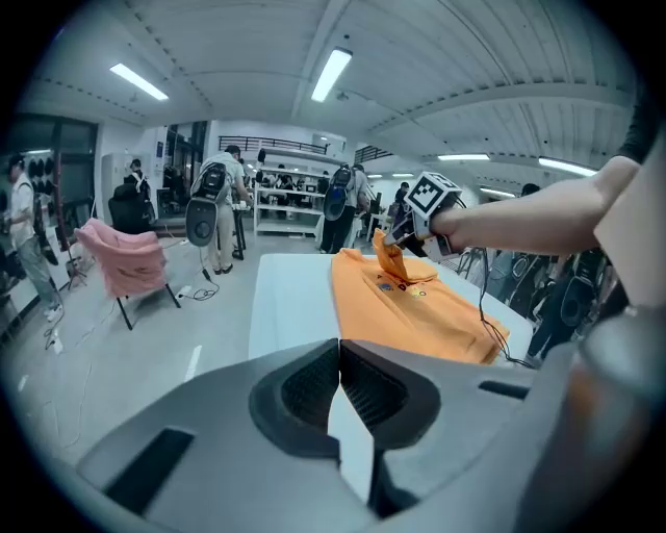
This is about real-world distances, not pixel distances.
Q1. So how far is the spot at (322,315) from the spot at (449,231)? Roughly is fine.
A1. around 28 cm

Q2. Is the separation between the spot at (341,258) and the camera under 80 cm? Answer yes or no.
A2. yes

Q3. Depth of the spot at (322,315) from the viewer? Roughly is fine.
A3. around 29 cm

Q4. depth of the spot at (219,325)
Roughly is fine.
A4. around 103 cm

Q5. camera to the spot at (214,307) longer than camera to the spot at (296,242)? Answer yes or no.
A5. no

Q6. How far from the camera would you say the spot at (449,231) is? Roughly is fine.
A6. around 24 cm

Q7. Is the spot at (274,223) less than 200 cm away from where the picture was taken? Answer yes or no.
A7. no

